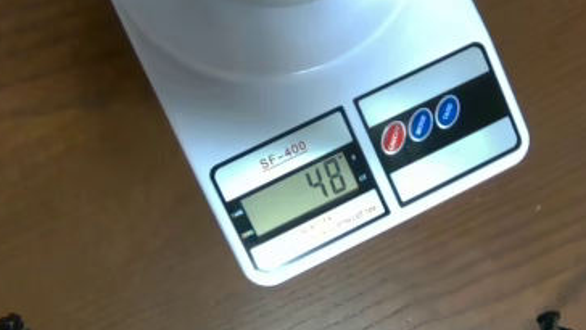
direct distance point 102,148–point 361,79 (inches):
5.0
depth to point 132,42 (inches):
9.2
point 41,15 depth estimate (inches):
10.0
measured distance point 132,42 to point 480,124 (inches):
6.5
point 480,124 camera distance (inches):
9.8
measured depth of point 102,148 (inches):
9.9
point 478,158 to point 366,184 dist (inches):
2.2
